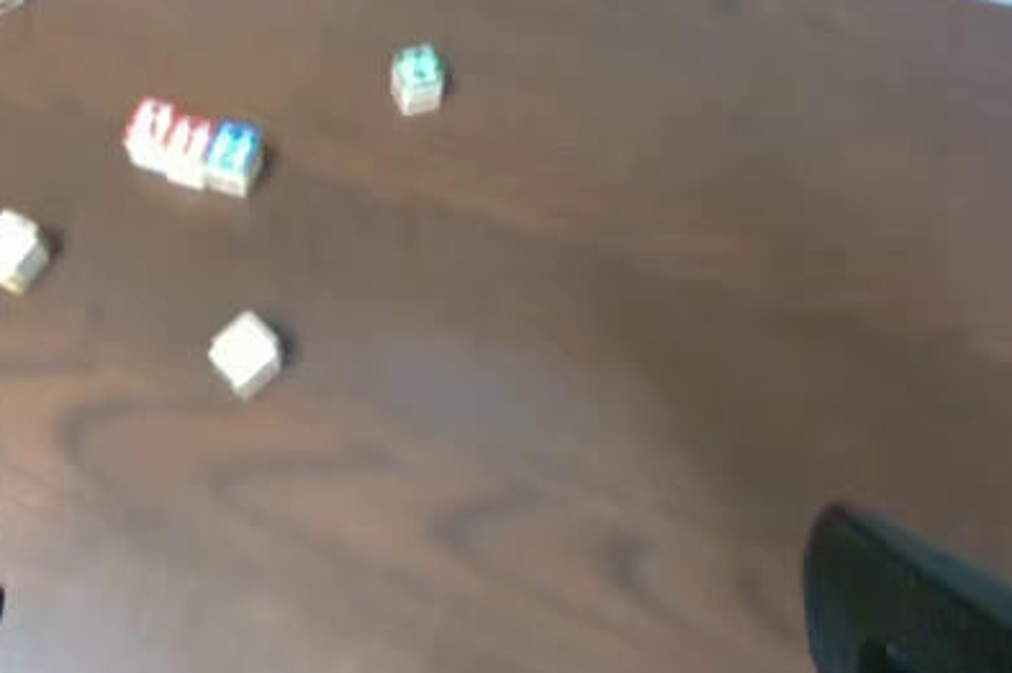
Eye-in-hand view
After turning the printed photo 180 degrees, which side of the block seen at column 247, row 358 is the cube seen at column 14, row 245 on, left or right?
=> Right.
Would a hand coming straight in from the right edge of the frame pass the cube seen at column 14, row 245's horizontal position before reaching the block seen at column 247, row 358's?
=> No.
